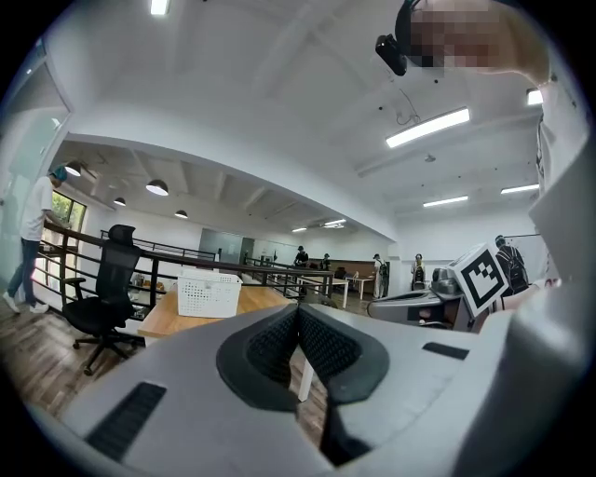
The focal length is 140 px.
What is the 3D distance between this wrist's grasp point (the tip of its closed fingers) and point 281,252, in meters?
6.509

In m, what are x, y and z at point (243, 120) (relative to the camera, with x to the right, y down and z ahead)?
(-0.812, -1.773, 1.722)

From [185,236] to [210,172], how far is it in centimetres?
350.5

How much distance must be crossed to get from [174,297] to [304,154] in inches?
105.17

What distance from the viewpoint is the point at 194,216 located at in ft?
18.616

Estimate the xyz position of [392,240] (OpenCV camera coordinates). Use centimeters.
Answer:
(333.4, 16.5, 433.6)

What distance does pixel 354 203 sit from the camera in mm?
3051

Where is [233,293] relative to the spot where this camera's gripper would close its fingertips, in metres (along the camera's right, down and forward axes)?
(-0.359, 0.269, 0.601)

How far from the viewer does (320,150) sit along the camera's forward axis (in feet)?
8.506

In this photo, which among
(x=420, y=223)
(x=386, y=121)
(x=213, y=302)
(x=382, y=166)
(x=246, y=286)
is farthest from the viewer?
(x=420, y=223)

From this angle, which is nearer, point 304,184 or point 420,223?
point 304,184

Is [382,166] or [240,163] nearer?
[240,163]

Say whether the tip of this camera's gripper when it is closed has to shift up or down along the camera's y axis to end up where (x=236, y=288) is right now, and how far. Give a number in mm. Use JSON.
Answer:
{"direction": "down", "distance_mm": 238}

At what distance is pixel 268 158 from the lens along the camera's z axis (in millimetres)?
1907

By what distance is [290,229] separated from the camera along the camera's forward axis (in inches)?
259.08

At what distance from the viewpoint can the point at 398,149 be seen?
2.304 m

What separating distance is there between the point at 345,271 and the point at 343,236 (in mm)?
1660

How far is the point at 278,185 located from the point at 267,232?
4791 mm

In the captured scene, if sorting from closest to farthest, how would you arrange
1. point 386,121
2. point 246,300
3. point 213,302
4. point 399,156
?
1. point 213,302
2. point 246,300
3. point 386,121
4. point 399,156

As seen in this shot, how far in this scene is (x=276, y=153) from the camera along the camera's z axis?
1.996 m

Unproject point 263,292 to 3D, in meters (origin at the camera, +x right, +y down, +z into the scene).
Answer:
(-0.347, 0.581, 1.379)

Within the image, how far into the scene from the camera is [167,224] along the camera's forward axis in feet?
16.900

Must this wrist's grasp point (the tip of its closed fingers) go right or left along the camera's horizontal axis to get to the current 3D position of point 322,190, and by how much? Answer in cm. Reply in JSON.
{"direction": "right", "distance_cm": 46.9}

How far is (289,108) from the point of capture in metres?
2.011

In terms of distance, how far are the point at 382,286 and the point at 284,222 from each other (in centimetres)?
490.1

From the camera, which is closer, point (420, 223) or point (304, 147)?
point (304, 147)

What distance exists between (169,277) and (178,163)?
4.442 m
